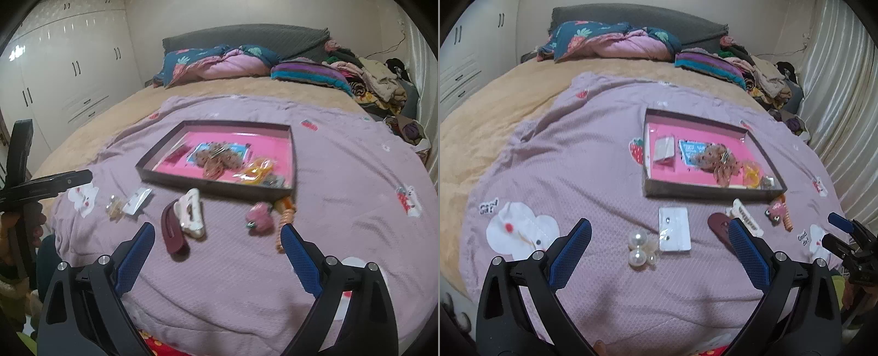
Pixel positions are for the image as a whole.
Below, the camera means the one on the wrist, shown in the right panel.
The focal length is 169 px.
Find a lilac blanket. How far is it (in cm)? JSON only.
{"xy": [593, 164], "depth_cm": 27.5}
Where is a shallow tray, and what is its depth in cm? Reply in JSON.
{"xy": [714, 191], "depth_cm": 25.4}
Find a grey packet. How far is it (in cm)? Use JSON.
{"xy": [665, 150], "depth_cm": 31.3}
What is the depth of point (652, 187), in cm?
24.1
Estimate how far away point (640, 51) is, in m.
1.01
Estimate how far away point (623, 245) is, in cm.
19.7
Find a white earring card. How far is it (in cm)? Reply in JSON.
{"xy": [676, 230], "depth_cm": 21.4}
